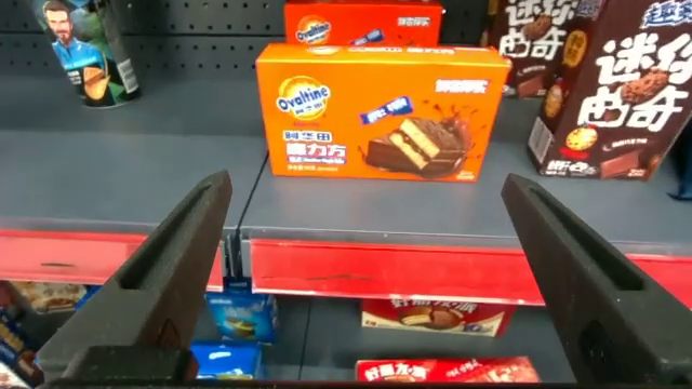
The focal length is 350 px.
The camera depth at the spot at pixel (x=60, y=94) is 0.458m.
From the viewpoint of this photo, the spot at pixel (x=158, y=43) is 0.488m away.
A string stretched from the spot at pixel (x=60, y=94) to the spot at pixel (x=174, y=264) would measure 0.524m.
The photo places the spot at pixel (x=533, y=353) at a depth of 0.579m.
